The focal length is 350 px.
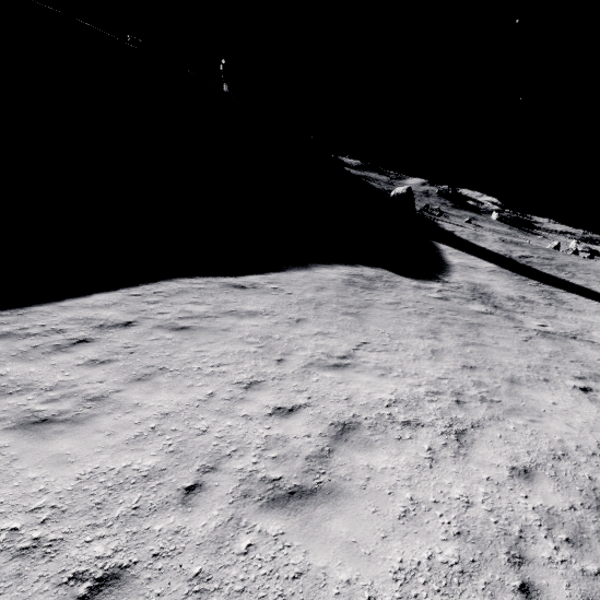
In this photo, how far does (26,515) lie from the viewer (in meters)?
4.00

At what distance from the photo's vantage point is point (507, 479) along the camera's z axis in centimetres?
547

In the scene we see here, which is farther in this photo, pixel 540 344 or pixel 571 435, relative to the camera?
pixel 540 344

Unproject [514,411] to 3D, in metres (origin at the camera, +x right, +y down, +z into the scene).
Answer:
(4.79, 2.52, 7.65)

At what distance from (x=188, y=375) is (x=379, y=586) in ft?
16.9

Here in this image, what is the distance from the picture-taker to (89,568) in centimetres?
351

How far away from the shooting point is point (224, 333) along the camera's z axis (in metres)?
9.38

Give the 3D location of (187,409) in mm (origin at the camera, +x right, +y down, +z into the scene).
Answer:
(-2035, 2001, 6239)

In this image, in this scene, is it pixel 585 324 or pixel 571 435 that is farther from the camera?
pixel 585 324

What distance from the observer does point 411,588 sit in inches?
143

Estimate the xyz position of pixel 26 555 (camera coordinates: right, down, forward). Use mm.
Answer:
(-2887, 2715, 3573)

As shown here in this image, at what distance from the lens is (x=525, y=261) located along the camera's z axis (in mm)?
34548

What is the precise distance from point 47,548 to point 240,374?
171 inches

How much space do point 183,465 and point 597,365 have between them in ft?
45.9

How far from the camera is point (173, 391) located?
671 cm

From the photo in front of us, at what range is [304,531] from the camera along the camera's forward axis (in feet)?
13.7

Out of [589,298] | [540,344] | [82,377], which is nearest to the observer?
[82,377]

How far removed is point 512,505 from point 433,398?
9.27 feet

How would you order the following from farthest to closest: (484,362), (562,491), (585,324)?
1. (585,324)
2. (484,362)
3. (562,491)

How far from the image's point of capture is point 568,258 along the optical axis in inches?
1563

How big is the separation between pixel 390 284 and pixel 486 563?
48.1 feet

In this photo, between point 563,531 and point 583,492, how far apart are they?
127cm

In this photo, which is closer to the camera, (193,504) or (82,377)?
(193,504)
